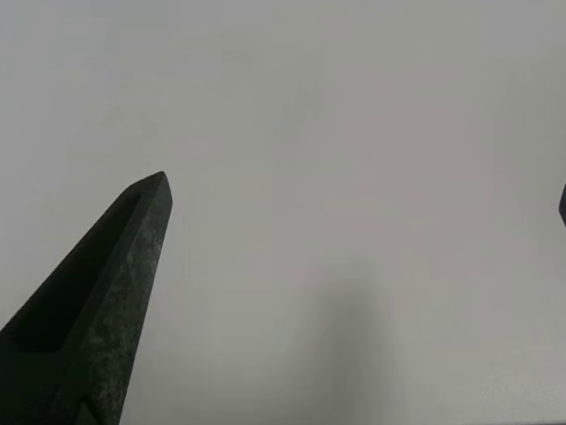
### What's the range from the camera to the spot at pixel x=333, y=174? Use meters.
Somewhere near 0.258 meters.

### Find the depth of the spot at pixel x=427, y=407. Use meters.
The spot at pixel x=427, y=407 sits about 0.199 meters away.

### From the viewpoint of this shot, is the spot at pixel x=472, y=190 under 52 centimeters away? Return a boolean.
True

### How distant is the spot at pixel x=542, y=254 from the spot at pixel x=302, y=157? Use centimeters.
Looks like 12.2 centimeters.

